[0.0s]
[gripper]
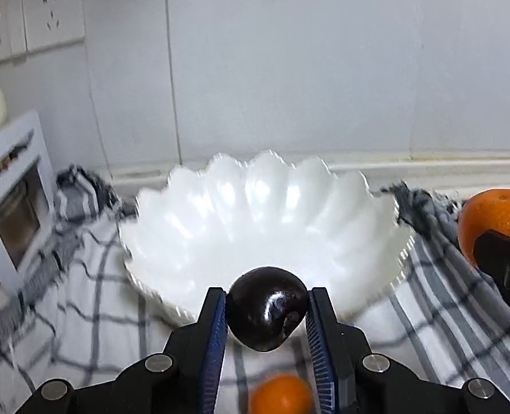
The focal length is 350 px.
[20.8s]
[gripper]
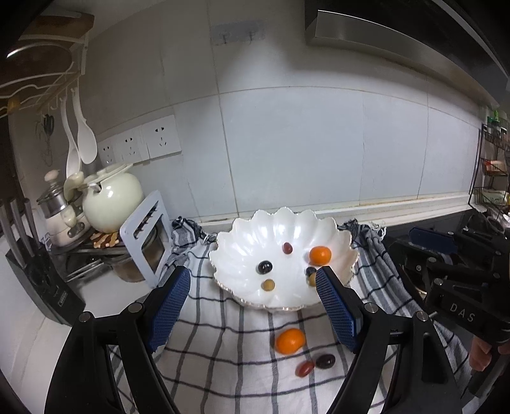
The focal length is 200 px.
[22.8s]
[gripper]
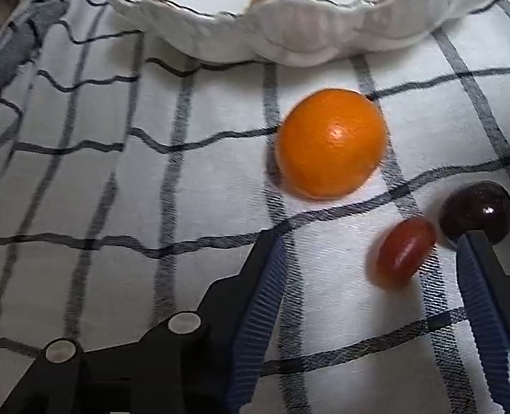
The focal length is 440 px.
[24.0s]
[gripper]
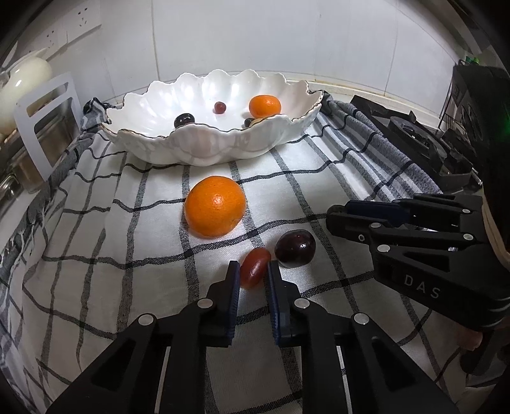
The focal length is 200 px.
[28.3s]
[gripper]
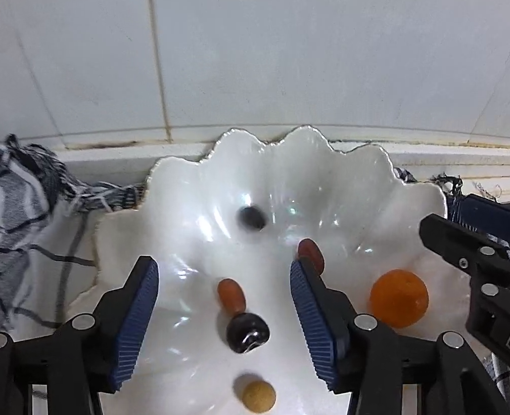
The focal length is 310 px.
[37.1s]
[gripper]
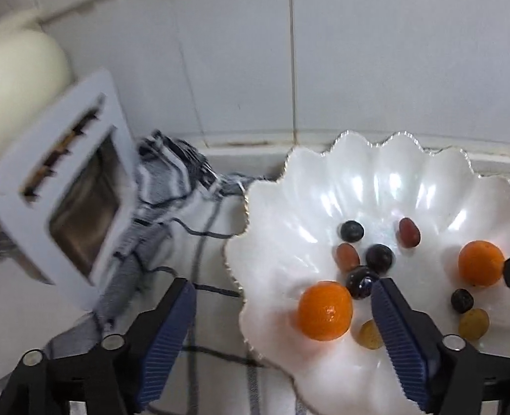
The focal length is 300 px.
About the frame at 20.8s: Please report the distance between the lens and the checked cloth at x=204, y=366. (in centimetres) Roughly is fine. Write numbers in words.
Twenty-three centimetres.
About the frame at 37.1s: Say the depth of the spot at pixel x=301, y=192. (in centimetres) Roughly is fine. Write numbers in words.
Twenty-seven centimetres.
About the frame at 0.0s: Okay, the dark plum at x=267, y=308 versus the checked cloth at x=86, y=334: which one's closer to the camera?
The dark plum.
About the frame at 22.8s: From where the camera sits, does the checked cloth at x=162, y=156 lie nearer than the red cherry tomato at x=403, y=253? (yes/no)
No.
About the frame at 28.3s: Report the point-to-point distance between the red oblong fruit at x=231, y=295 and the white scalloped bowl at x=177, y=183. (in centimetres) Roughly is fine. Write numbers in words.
Nine centimetres.
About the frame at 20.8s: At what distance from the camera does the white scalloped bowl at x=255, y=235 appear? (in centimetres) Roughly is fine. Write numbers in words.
Forty-six centimetres.
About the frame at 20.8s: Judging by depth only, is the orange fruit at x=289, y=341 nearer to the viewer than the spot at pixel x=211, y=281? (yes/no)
Yes.
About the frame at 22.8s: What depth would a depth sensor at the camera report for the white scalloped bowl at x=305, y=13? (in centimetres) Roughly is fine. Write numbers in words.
Sixteen centimetres.
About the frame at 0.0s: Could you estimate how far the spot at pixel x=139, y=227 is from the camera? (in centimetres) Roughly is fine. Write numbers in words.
Thirty-four centimetres.
